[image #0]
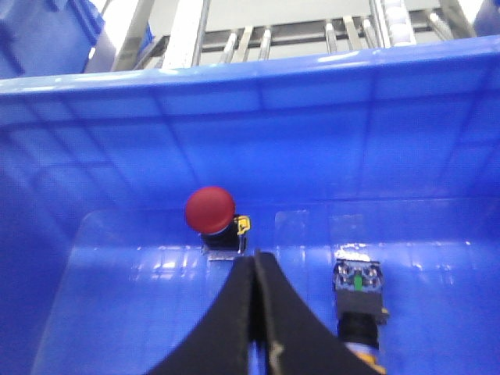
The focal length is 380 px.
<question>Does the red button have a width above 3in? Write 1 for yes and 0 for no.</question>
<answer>0</answer>
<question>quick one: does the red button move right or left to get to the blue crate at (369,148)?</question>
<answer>right</answer>
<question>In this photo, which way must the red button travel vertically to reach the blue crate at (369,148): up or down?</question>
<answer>up</answer>
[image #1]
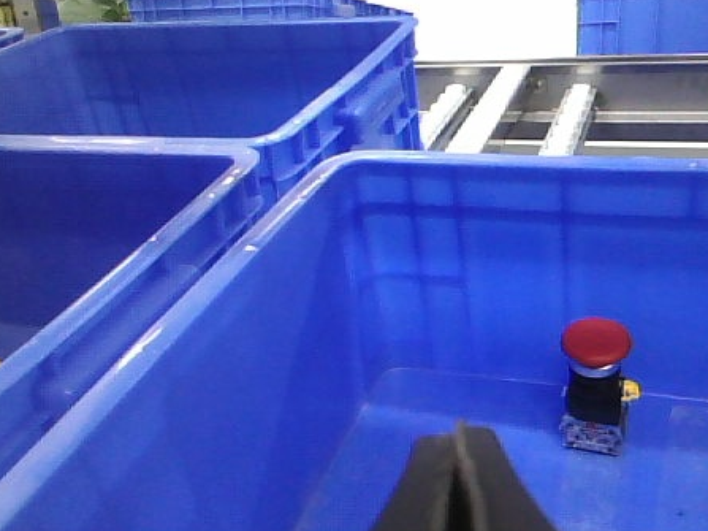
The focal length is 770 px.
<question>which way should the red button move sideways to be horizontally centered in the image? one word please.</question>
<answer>left</answer>
